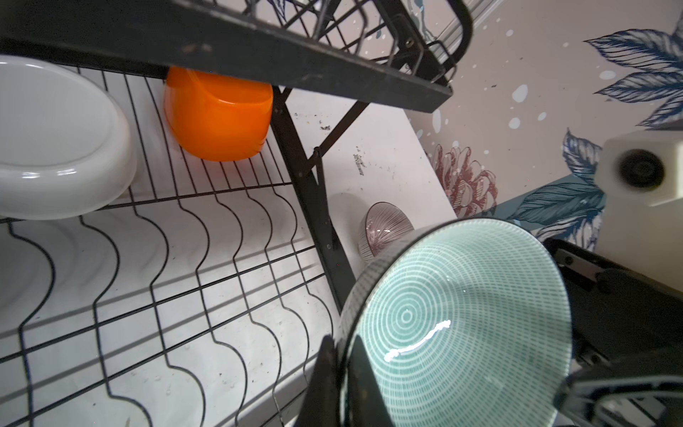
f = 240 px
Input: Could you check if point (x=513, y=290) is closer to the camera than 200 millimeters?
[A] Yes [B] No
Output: [A] Yes
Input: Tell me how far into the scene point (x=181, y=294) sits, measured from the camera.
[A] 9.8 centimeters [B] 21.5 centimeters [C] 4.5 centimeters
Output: [B] 21.5 centimeters
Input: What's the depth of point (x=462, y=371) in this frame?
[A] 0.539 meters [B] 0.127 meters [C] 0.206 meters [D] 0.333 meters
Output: [B] 0.127 meters
